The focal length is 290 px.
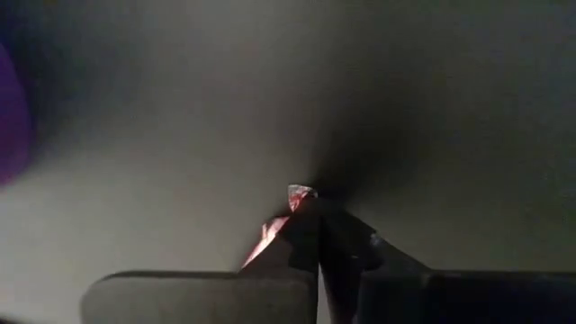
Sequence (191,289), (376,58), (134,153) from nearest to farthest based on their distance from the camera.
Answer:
(191,289), (376,58), (134,153)

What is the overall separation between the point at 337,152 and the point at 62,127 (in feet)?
0.301

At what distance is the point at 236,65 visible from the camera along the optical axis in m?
0.080

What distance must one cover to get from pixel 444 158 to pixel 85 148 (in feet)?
0.382

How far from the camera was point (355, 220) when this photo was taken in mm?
84

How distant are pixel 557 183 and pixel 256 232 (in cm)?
9.4

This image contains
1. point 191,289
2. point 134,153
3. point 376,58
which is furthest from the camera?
point 134,153

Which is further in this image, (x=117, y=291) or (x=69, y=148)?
(x=69, y=148)

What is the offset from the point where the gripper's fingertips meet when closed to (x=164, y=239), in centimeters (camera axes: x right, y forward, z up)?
(-6.0, 0.6, -1.0)

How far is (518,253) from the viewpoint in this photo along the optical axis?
0.095 meters

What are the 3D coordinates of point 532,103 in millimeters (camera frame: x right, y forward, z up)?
(62, 74, 16)

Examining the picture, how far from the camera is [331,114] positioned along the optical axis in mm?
82

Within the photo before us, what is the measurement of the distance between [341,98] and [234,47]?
0.104ft

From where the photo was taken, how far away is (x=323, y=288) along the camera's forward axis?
112 mm

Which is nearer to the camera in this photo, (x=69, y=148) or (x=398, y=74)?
(x=398, y=74)

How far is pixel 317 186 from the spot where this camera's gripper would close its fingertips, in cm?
2.0

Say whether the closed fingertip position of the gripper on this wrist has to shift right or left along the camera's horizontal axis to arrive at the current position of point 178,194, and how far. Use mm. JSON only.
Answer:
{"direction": "left", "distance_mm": 50}

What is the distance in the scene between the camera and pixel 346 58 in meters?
0.075

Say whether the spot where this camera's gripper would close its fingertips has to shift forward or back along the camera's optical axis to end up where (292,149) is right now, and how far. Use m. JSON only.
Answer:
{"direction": "back", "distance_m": 0.021}

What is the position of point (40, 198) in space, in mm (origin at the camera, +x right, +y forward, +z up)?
(-100, 115, -13)

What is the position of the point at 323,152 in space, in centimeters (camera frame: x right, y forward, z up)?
(1.0, 8.8, 0.4)

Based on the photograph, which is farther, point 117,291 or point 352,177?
point 352,177

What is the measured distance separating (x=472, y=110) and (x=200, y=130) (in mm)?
77

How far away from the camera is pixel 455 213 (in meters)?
0.091

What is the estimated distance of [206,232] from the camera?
4.35 inches

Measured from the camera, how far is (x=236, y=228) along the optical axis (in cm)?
10.7

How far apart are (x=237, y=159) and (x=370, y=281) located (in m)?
0.055
